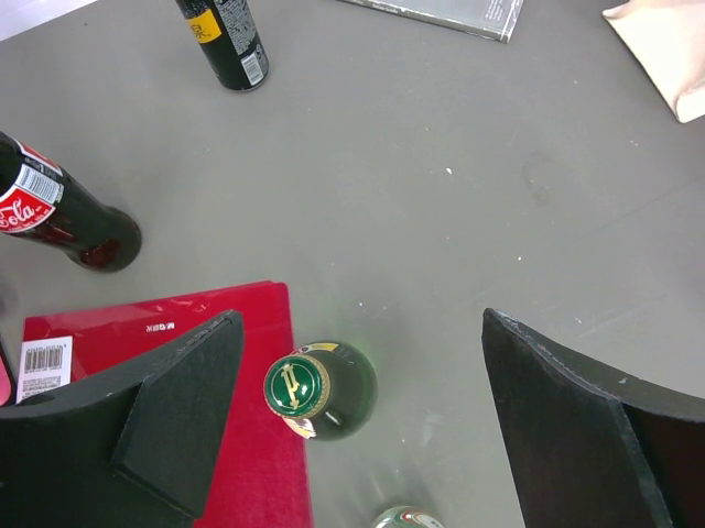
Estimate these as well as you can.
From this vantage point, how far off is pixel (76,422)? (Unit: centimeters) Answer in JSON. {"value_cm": 6.5}
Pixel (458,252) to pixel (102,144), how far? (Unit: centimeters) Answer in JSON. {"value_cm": 37.9}
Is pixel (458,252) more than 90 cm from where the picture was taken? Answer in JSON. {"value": false}
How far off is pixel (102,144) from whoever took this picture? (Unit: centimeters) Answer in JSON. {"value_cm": 44.4}
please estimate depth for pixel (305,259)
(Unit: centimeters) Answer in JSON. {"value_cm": 39.6}
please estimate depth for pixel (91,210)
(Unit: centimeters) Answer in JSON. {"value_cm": 34.1}
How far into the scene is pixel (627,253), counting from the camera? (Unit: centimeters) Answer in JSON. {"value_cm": 38.2}
